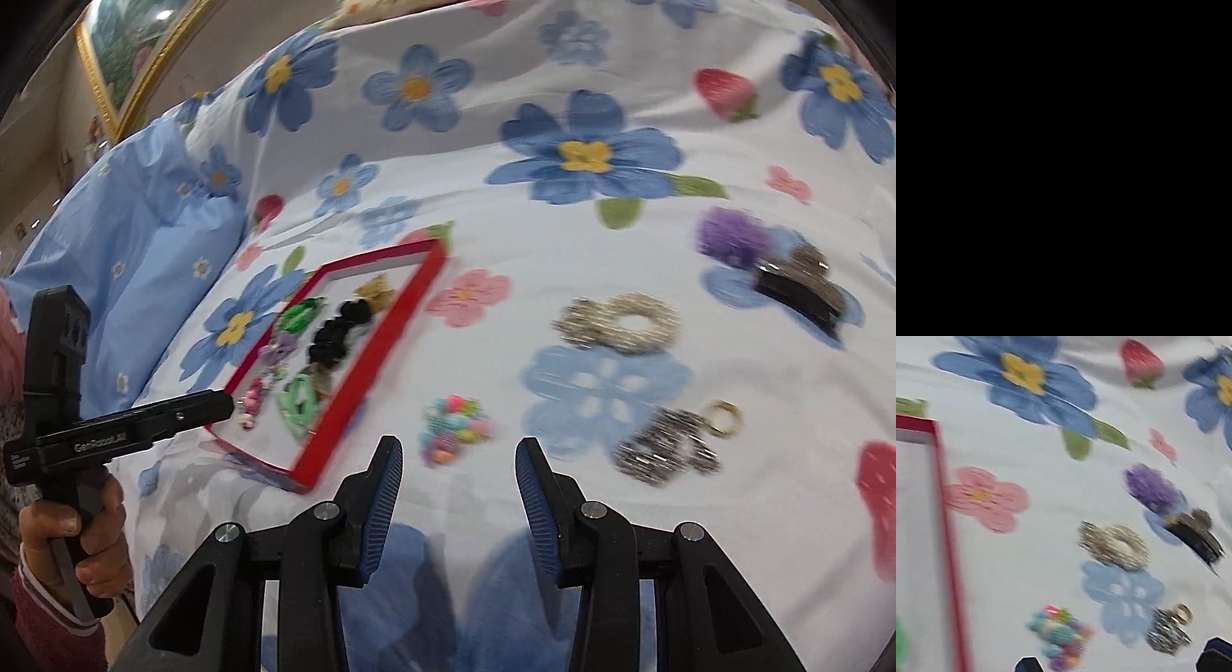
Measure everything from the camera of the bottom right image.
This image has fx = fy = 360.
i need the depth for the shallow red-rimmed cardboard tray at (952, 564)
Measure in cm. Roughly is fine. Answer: 22 centimeters
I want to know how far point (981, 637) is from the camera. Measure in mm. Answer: 217 millimeters
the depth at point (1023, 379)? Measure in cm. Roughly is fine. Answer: 54 centimeters
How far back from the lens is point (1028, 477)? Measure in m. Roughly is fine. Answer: 0.37 meters
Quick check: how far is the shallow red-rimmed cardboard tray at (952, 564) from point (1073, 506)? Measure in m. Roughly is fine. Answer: 0.18 meters
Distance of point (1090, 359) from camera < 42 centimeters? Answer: no
